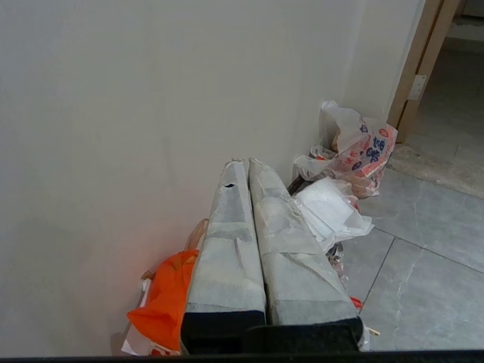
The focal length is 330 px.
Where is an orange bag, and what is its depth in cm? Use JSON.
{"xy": [155, 319], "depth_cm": 52.6}
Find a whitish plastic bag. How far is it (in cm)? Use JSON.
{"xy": [325, 202], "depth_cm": 95.1}
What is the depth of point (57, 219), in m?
0.434
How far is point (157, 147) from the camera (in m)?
0.538
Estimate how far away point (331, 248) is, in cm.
87.0
